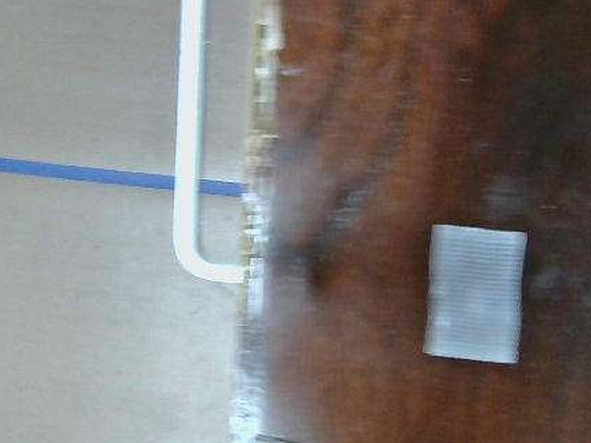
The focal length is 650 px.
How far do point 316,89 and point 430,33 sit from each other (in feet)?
0.15

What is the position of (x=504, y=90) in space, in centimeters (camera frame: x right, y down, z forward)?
(7.8, -4.9, 23.9)

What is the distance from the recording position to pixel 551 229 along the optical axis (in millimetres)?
244

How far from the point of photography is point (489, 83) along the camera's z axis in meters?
0.24

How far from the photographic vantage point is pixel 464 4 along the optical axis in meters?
0.23

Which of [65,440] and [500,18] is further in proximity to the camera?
[65,440]

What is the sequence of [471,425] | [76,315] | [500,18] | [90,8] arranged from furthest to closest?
1. [76,315]
2. [90,8]
3. [471,425]
4. [500,18]

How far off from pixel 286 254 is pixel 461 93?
0.294 feet

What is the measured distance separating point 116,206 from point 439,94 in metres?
0.29

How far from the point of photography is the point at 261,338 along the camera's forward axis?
10.11 inches

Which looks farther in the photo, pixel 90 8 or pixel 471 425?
pixel 90 8

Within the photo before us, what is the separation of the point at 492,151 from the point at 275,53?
0.289ft

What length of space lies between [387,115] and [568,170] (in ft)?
0.24

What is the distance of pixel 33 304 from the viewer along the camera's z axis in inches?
19.15

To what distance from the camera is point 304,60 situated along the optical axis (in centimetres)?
23.9

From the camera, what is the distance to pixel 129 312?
48.2 cm

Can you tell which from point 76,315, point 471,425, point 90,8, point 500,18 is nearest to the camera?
point 500,18

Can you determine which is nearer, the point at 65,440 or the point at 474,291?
the point at 474,291

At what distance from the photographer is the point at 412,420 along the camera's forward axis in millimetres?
258

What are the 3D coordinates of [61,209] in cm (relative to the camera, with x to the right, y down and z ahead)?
(-16.7, -0.8, 47.4)

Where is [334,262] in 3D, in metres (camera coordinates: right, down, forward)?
(0.015, 0.016, 0.250)

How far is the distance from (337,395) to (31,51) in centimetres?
33.6

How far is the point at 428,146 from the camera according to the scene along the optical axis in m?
0.24
